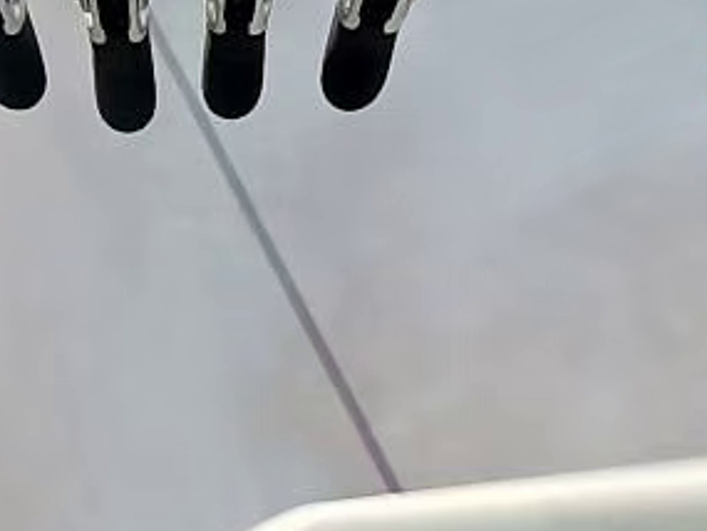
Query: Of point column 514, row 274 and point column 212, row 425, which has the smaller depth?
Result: point column 514, row 274
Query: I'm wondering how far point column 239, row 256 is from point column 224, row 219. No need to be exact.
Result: My estimate is 0.04 m.
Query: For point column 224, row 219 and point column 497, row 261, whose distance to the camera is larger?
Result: Looks like point column 224, row 219.
